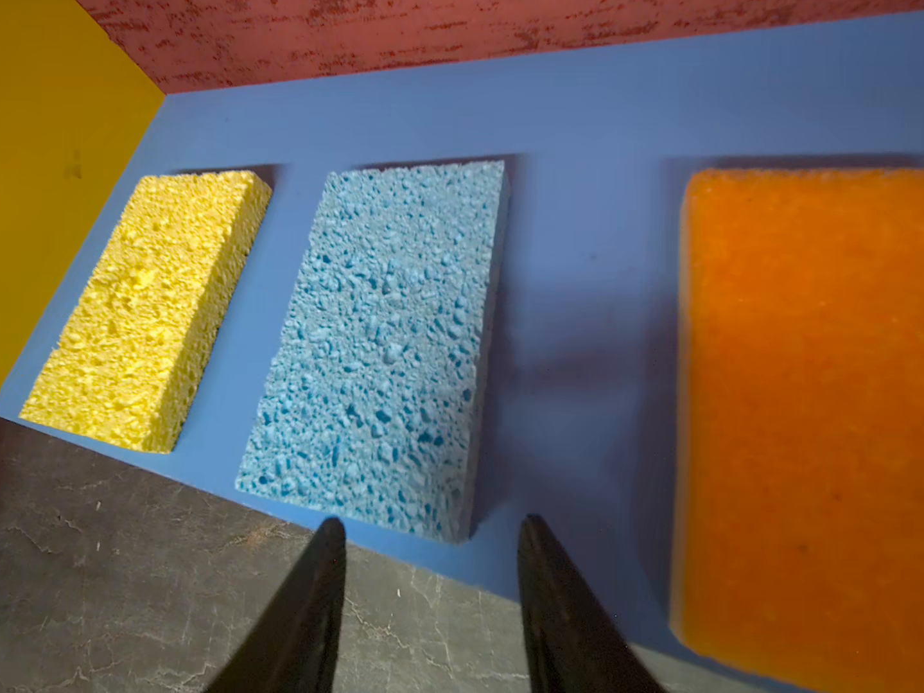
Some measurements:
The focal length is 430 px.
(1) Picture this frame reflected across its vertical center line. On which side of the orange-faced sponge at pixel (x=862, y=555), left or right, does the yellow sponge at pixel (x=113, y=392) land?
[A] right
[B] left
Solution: [A]
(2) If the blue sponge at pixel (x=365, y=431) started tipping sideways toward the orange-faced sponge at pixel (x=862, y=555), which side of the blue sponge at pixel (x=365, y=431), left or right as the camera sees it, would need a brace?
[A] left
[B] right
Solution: [B]
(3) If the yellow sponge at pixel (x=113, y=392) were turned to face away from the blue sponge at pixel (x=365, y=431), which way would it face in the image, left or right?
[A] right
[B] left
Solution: [B]
